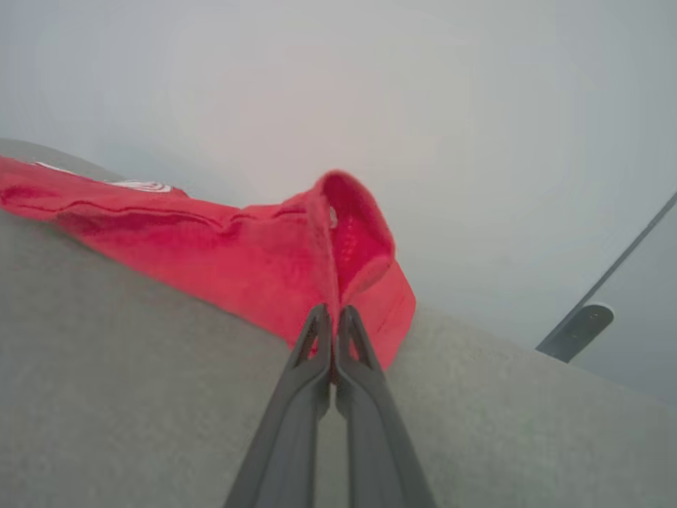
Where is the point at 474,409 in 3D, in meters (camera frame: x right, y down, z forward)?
(0.087, 0.100, 0.217)

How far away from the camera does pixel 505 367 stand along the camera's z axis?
0.247 metres

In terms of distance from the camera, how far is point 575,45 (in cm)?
30.9

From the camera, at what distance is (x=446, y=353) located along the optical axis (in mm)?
252

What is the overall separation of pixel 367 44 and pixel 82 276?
35.5cm

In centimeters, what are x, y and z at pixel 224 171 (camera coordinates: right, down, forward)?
(-18.8, -13.5, 57.8)

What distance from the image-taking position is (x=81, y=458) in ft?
0.566

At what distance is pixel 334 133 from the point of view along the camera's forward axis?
0.459 meters

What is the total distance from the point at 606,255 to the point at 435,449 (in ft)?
1.116

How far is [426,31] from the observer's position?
0.352m

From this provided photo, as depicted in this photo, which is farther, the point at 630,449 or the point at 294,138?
the point at 294,138

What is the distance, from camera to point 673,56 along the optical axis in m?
0.283

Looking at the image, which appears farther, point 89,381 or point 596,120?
point 596,120

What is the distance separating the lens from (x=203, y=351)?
0.231m

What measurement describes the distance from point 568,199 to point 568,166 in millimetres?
38

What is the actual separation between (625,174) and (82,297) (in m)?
0.501

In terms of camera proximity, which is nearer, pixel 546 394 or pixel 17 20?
pixel 546 394

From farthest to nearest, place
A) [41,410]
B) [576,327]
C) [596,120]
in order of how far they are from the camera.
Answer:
[576,327] → [596,120] → [41,410]

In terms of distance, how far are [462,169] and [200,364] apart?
347mm

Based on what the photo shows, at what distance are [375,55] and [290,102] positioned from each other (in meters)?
0.127

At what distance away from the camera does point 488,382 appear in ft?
0.771

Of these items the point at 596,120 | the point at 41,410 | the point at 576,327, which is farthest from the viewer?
the point at 576,327

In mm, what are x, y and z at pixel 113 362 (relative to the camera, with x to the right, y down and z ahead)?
(-149, 71, 218)
